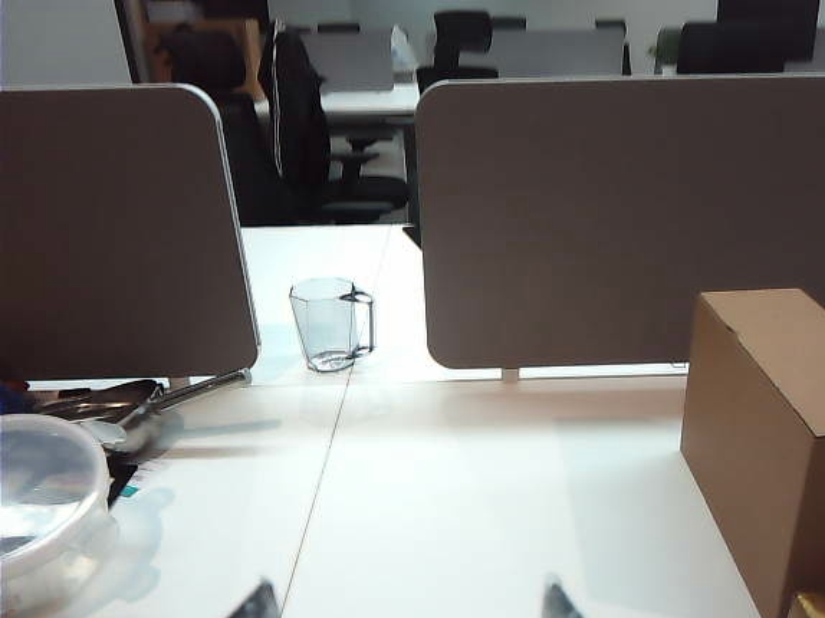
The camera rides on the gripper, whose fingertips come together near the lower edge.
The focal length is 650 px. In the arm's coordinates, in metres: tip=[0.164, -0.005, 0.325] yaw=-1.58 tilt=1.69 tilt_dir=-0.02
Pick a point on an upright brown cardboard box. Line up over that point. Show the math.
Upright brown cardboard box: pixel (794, 431)
Going straight down, the gripper lands: below the picture
Offset right in the picture ≈ 0.204 m
Offset up in the picture ≈ 0.294 m
Picture right, in the arm's axes = (cos(yaw), sin(yaw)) = (cos(-1.58), sin(-1.58)) = (-0.009, -1.000)
Picture up, in the arm's axes = (-sin(yaw), cos(yaw)) = (1.000, -0.009)
Move = offset right × picture right + offset up × picture up = 0.204 × (-0.009, -1.000) + 0.294 × (1.000, -0.009) = (0.292, -0.207) m
New position = tip + move = (0.164, -0.005) + (0.292, -0.207) = (0.456, -0.212) m
Distance to move = √(0.292² + (-0.207)²) = 0.358 m
Lined up to begin with (within 0.02 m)? 0.358 ≥ 0.02, so no
